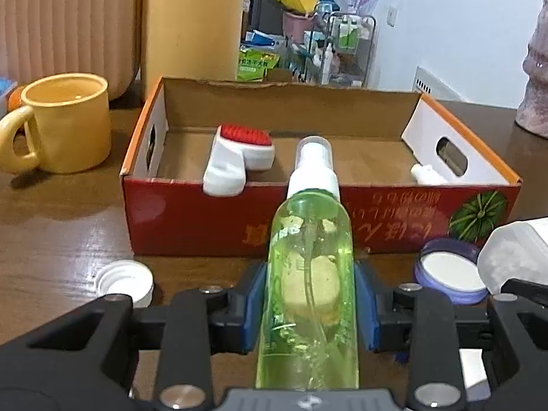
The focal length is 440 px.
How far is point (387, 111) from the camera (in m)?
0.548
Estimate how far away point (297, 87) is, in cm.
51.0
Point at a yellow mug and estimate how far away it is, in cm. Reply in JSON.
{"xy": [59, 124], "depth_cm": 36.6}
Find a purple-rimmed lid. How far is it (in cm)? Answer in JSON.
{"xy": [454, 270], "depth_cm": 34.6}
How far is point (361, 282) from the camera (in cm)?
12.6
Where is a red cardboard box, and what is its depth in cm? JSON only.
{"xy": [196, 223], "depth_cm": 30.5}
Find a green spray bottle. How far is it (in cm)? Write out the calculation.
Pixel: (310, 270)
Edges: (266, 263), (354, 263)
Span in the image = 354 - 266 = 88 px
Physical span ≈ 2.9 cm
Depth = focal length × physical span / span in the image = 440 × 2.9 / 88 = 14.5 cm
